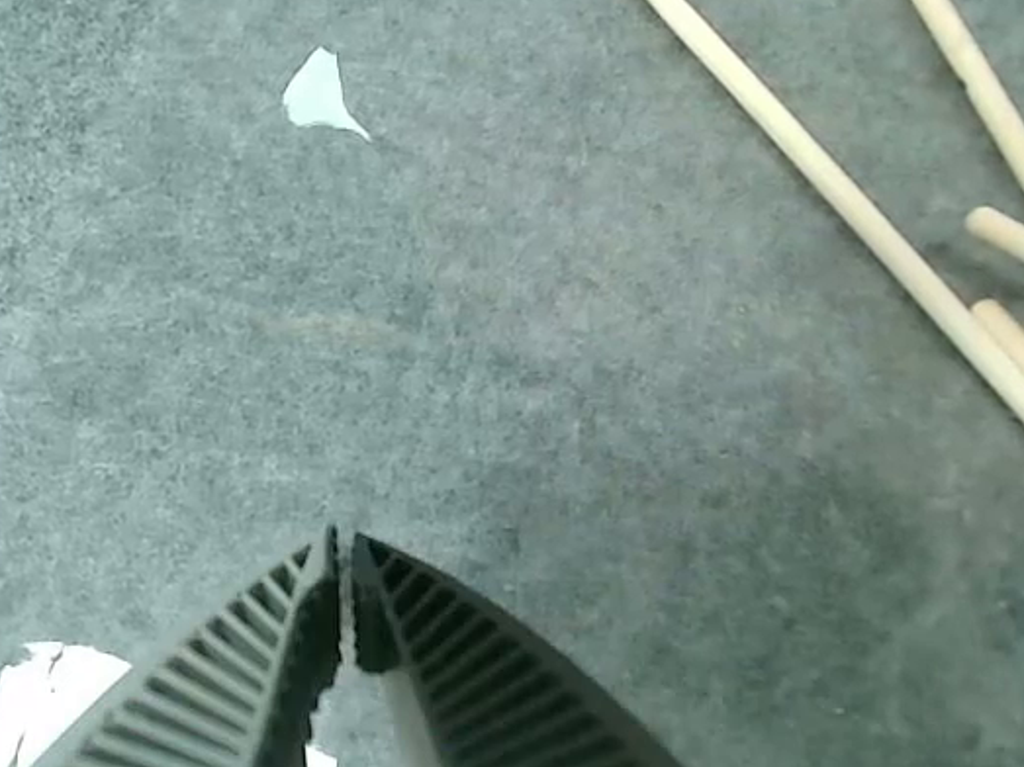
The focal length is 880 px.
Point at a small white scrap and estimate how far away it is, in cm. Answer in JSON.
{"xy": [320, 92], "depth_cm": 20.2}
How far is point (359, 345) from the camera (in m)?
0.191
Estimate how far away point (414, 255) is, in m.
0.194
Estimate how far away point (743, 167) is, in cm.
19.3
